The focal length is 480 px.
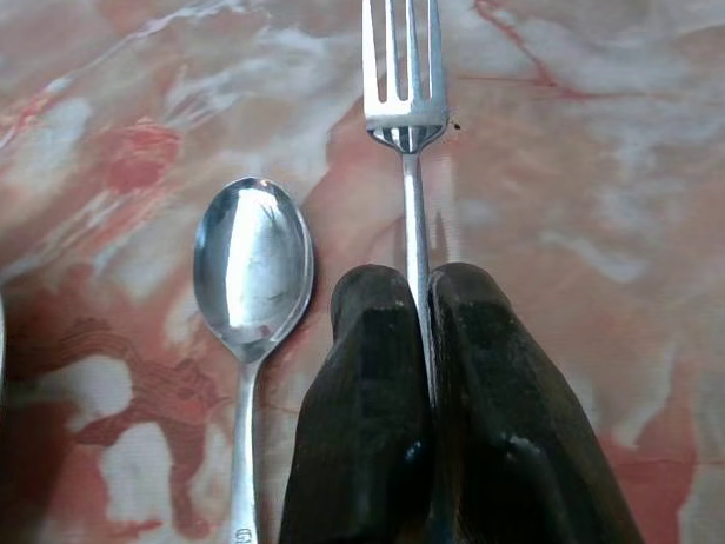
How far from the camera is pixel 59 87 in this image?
0.251 m

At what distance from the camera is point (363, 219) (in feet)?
0.534

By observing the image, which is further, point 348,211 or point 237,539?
point 348,211

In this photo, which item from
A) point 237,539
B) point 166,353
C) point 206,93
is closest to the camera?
point 237,539

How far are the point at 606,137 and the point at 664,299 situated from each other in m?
0.063

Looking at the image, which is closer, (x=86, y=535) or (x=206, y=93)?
(x=86, y=535)

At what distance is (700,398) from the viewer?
0.117 metres

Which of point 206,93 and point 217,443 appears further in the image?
point 206,93

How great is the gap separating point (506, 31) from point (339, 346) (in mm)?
180

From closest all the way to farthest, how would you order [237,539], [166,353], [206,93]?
1. [237,539]
2. [166,353]
3. [206,93]

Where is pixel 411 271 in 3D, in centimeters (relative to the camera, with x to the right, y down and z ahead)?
(1.2, 0.0, 11.4)

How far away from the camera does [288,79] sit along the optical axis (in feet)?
0.693

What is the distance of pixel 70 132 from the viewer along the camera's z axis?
0.229m

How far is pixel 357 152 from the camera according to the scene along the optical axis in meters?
0.179

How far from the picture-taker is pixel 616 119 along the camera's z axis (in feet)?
0.541

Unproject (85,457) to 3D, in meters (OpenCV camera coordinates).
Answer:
(-0.084, 0.057, 0.144)

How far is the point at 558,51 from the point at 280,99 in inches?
4.57

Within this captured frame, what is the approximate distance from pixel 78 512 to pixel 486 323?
135mm

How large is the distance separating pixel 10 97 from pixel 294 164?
190 mm

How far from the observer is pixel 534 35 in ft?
0.634

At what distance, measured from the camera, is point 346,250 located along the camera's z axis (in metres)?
0.157

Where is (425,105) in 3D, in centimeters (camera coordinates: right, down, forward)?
(1.8, -4.6, 13.0)
